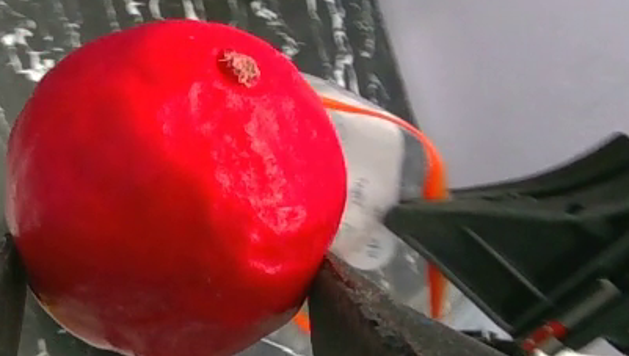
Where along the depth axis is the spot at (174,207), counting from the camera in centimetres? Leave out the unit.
11.2
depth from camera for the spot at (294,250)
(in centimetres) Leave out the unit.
12.3
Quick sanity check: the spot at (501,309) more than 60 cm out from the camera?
No
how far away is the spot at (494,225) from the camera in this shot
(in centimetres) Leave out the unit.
33.7
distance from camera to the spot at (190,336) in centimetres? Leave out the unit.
12.4
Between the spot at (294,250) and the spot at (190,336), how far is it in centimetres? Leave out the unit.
2.5
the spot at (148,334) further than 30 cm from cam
No
